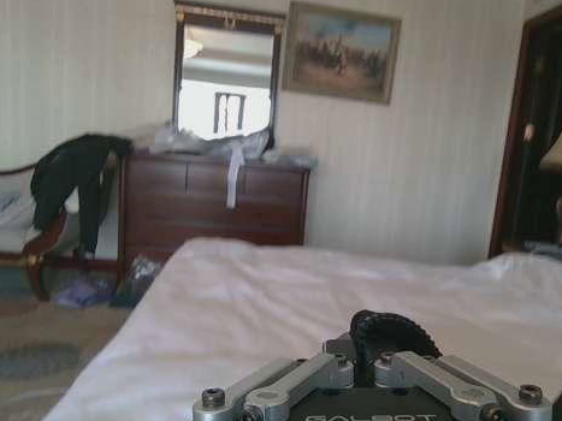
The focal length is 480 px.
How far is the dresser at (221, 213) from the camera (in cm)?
297.4
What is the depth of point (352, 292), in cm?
120.8
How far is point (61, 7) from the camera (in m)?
3.06
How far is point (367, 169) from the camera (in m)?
3.56
